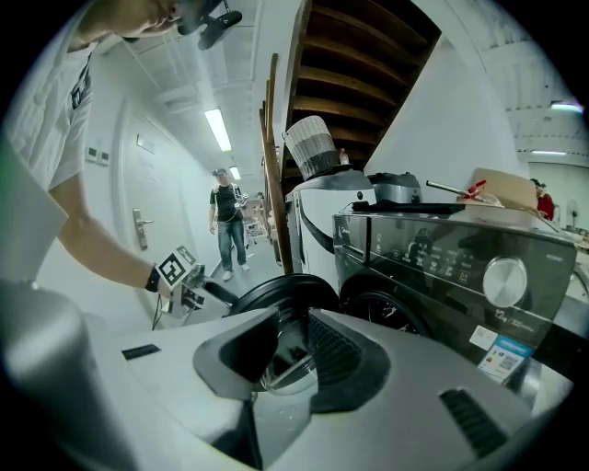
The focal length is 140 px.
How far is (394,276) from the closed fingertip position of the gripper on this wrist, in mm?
284

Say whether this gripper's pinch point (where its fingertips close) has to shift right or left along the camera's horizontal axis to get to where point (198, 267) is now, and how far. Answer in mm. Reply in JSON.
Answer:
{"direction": "left", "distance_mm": 229}

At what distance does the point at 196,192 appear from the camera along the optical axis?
6.699ft

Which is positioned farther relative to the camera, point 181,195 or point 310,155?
point 181,195

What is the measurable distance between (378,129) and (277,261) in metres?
2.511

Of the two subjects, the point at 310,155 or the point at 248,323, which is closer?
the point at 248,323

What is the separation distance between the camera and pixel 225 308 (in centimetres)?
27.2

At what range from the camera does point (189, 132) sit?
5.132 feet

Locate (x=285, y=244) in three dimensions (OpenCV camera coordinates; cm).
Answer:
(-12.4, 6.3, 191.8)

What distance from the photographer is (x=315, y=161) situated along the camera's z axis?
0.936 m

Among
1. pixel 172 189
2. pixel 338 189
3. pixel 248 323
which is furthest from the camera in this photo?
pixel 172 189

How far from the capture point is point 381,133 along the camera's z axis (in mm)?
1338

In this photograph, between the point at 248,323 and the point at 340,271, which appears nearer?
the point at 248,323

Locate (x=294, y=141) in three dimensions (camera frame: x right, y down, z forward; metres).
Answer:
(0.002, -0.753, 0.931)

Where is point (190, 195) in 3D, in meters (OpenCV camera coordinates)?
(-1.609, -0.683, 1.794)

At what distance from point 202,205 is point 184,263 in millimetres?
2548

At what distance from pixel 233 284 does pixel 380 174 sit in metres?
2.253

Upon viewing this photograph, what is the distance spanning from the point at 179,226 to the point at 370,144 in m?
2.630

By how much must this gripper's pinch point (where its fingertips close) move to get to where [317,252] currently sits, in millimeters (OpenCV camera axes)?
(159, 31, 794)

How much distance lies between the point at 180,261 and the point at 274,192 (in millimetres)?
1618

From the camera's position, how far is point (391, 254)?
0.269 m

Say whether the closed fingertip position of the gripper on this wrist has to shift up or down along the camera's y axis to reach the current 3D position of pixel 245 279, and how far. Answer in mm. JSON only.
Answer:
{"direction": "down", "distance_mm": 551}

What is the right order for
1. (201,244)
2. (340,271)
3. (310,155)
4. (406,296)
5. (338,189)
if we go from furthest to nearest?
(201,244) > (310,155) > (338,189) > (340,271) > (406,296)

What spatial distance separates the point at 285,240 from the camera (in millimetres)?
1906

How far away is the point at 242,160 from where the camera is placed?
11.259 feet

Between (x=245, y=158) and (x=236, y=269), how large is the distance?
292.7 cm

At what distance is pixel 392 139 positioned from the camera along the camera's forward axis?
1269 millimetres
